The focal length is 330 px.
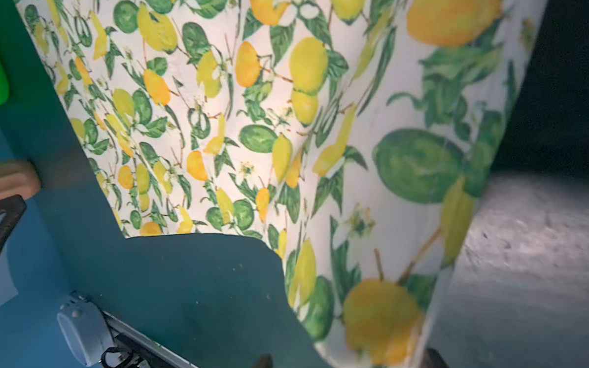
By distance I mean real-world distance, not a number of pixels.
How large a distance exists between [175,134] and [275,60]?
107 mm

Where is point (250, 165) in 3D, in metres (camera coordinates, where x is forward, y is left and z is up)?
(0.200, 0.024, 0.010)

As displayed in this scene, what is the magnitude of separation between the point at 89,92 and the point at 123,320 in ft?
1.141

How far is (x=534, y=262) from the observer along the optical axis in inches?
4.70

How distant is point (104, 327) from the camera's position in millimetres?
590

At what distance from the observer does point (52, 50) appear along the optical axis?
1.027 ft

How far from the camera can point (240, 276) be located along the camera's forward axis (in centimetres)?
26.4

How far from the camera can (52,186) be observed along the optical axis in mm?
512

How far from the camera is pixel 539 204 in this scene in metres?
0.113

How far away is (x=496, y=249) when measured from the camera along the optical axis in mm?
128

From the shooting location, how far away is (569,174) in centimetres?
10.4

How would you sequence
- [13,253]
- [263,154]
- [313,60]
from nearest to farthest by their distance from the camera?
[313,60] < [263,154] < [13,253]

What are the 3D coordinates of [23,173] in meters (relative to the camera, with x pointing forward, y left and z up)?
(0.530, 0.383, 0.012)

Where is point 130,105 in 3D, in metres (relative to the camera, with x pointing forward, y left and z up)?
(0.264, 0.118, 0.053)

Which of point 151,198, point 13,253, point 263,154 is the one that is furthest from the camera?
point 13,253

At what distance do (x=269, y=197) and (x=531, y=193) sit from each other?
0.134m

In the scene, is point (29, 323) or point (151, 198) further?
point (29, 323)

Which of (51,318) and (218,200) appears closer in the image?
(218,200)

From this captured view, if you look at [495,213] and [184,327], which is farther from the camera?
[184,327]

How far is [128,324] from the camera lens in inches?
20.01

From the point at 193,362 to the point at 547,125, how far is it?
408 mm

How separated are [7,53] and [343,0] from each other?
0.474m

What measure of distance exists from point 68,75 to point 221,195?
191mm
